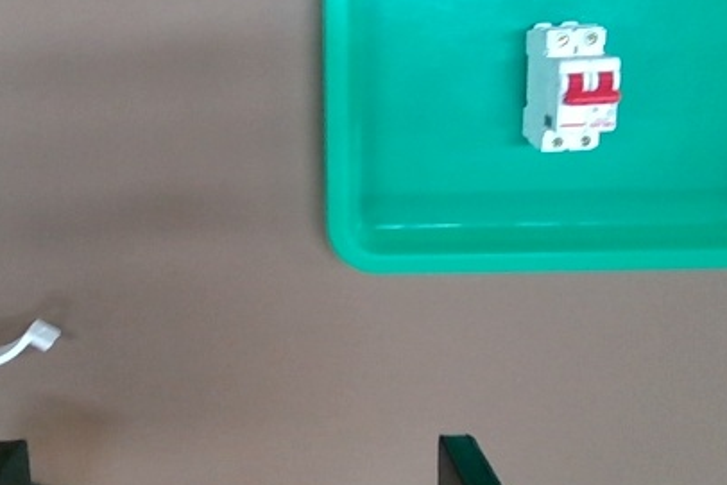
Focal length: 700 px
width across the circuit breaker:
61 millimetres.
